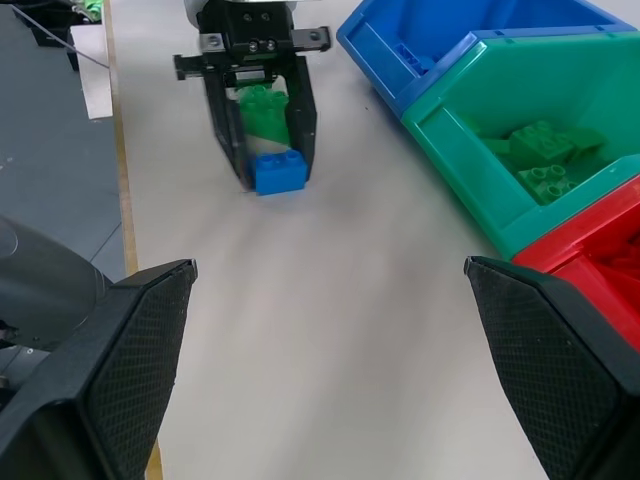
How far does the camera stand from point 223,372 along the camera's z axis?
0.585ft

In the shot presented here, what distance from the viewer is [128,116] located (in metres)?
0.28

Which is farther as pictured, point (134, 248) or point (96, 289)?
point (96, 289)

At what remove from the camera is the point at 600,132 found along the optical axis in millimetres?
289

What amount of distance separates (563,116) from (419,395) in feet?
0.82

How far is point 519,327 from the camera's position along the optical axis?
0.08 meters

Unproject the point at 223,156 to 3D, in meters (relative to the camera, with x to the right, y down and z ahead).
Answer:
(-0.060, -0.056, 0.265)

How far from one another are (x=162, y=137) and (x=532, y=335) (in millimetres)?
261

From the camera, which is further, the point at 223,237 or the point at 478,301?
the point at 223,237

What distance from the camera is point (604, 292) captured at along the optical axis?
6.96 inches

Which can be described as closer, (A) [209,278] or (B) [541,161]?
(A) [209,278]

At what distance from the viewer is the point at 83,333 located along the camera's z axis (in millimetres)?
63

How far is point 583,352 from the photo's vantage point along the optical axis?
6.1 cm

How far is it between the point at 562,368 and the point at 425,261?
0.16 meters

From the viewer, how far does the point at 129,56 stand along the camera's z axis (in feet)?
1.09

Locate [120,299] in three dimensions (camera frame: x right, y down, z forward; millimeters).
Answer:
(-35, 11, 71)

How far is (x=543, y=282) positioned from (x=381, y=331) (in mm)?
128

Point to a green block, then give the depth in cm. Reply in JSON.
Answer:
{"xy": [262, 107], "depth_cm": 26.5}
